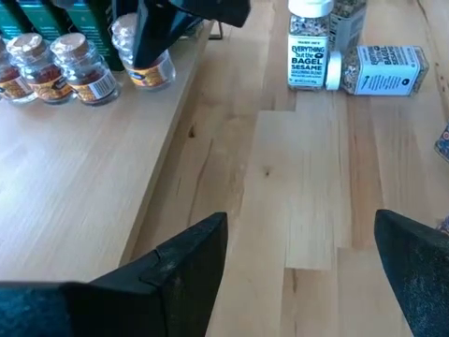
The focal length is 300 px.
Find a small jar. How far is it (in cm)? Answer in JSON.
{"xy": [79, 61], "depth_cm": 27.1}
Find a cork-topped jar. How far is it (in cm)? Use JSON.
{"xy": [32, 56], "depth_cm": 27.1}
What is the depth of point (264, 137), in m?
0.33
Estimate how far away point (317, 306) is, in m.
0.23
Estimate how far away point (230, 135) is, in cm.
33.8
